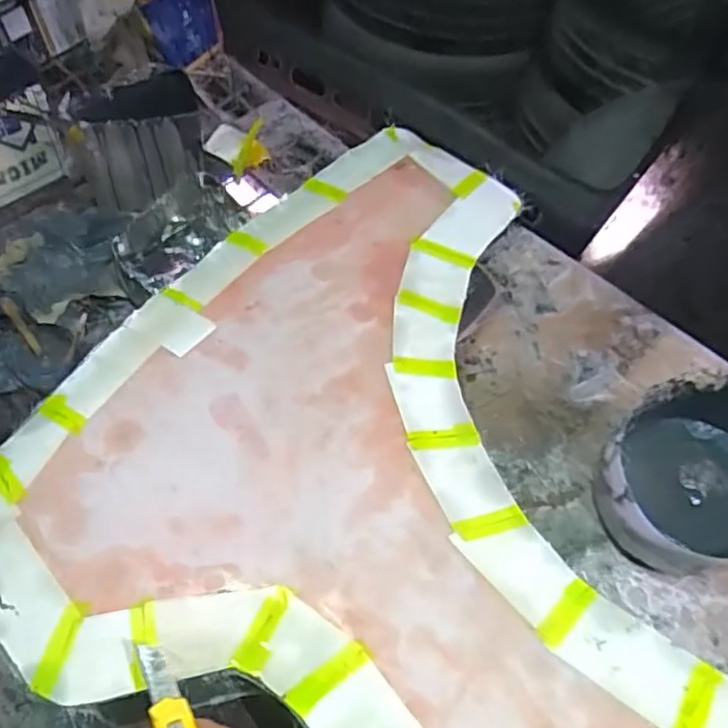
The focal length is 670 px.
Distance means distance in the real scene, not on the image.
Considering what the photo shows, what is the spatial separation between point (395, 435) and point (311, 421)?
0.232 ft

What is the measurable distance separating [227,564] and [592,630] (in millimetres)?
269

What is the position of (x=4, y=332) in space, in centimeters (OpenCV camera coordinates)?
(-44.2, -3.9, 77.8)

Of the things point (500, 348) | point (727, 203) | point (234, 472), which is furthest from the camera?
point (727, 203)

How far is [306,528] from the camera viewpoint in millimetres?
507

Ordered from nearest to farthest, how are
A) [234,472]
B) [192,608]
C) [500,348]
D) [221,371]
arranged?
[192,608]
[234,472]
[221,371]
[500,348]

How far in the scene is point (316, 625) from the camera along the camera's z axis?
1.536 ft

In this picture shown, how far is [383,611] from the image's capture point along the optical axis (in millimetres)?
476

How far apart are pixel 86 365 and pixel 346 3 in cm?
154.3

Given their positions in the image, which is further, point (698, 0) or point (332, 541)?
point (698, 0)

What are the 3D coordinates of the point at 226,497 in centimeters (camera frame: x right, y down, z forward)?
(-11.1, 10.7, 51.4)

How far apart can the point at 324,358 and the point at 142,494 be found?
7.80 inches

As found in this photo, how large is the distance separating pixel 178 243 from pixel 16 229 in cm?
22.3

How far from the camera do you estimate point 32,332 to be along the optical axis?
0.753m

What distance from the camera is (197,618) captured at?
46.3 centimetres

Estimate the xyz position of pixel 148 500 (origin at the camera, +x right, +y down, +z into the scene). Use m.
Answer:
(-0.174, 0.110, 0.511)

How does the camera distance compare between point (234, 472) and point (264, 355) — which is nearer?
point (234, 472)

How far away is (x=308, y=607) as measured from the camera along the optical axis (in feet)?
1.561

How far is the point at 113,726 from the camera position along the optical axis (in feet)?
3.864

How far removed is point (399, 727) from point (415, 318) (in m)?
0.353

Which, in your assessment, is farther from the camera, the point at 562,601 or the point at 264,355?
the point at 264,355

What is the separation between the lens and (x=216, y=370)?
1.924ft

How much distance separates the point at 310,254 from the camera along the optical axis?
67.0 cm
